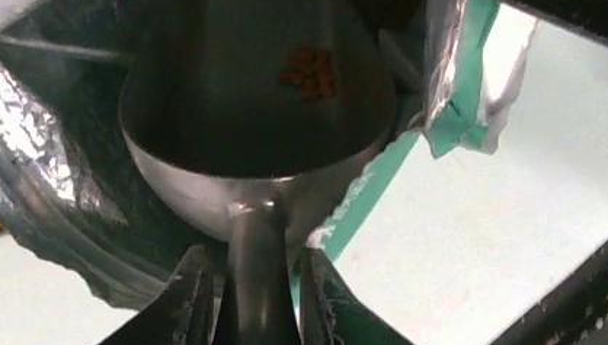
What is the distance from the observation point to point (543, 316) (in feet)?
1.38

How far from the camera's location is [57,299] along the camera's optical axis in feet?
1.46

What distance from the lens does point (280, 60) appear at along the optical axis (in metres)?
0.17

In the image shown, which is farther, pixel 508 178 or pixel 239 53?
pixel 508 178

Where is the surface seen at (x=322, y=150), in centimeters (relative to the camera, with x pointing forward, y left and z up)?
(16.0, -0.4, 0.6)

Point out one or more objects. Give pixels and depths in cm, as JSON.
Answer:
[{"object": "grey metal scoop", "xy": [255, 105], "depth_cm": 16.9}, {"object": "teal bag", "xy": [15, 149], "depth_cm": 15.2}]

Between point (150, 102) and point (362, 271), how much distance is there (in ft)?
0.95

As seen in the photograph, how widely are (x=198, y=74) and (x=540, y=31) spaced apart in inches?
13.14

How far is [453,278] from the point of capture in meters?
0.42

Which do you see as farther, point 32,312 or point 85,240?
point 32,312

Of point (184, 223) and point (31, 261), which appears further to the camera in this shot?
point (31, 261)

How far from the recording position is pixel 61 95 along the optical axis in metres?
0.15

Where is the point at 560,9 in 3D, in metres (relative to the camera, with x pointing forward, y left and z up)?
(0.104, -0.042, 0.027)

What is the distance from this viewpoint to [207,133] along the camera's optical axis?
0.537 feet

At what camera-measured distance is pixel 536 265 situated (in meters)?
0.42

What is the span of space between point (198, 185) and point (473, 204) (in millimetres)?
311

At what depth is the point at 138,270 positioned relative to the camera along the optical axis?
0.17 meters

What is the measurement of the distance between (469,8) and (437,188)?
12.06 inches
